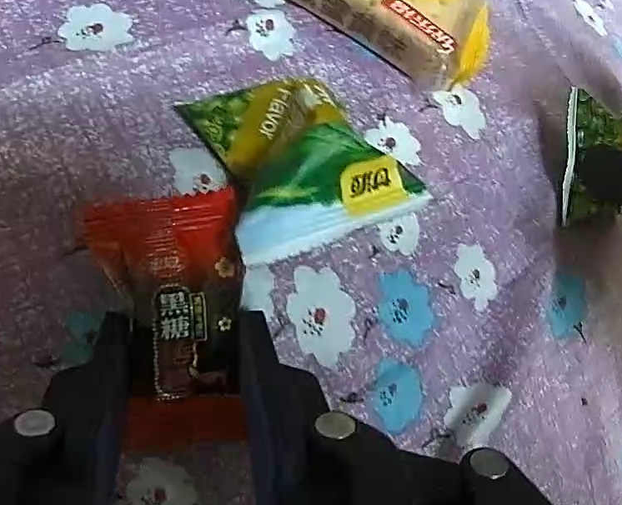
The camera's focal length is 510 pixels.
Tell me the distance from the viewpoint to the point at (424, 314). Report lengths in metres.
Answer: It's about 0.151 metres away.
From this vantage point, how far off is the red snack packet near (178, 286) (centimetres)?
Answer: Roughly 11.0 centimetres from the viewpoint.
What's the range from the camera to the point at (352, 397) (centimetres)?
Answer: The depth is 13.7 centimetres.
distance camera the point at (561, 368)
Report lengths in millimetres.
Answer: About 167 millimetres.
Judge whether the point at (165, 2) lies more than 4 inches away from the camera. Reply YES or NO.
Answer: YES
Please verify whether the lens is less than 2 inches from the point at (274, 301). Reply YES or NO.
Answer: NO
